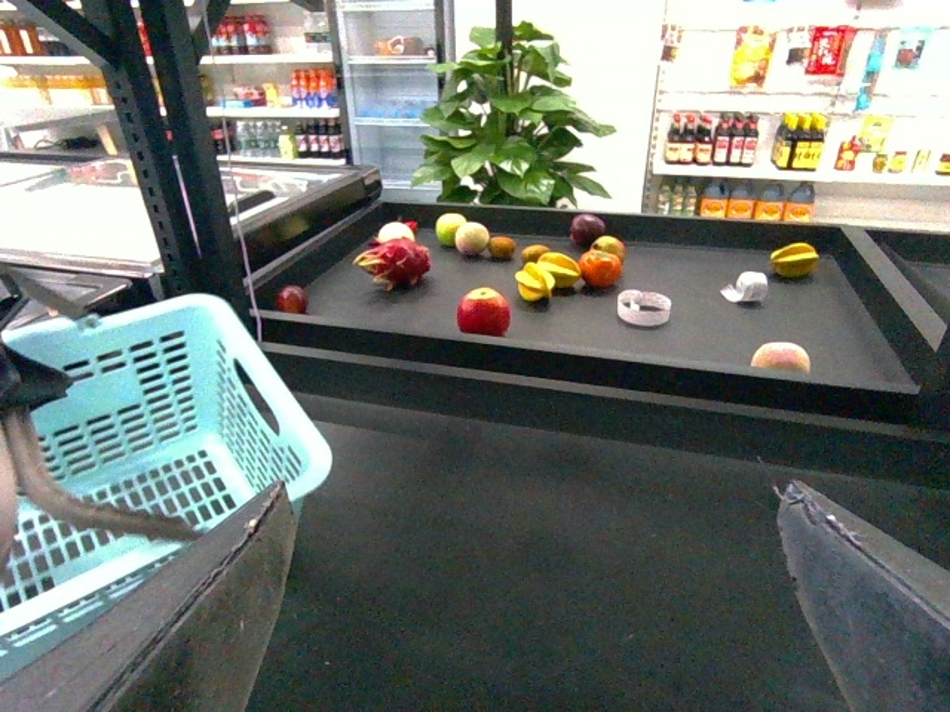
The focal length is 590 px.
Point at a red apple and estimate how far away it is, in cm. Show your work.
Location: (484, 312)
Endpoints: (458, 308), (511, 313)
Apparent size = sqrt((511 - 458)^2 + (313 - 308)^2) = 53 px
Real size: about 9.3 cm
Depth = focal length * real size / apparent size = 590 * 9.3 / 53 = 103.5 cm
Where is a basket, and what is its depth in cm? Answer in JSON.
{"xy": [135, 430], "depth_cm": 62.5}
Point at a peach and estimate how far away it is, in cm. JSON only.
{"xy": [780, 359], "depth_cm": 88.3}
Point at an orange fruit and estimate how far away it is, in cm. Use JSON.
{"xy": [598, 269], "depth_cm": 120.5}
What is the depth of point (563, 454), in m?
0.76
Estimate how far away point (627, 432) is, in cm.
77.5
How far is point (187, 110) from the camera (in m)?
0.80
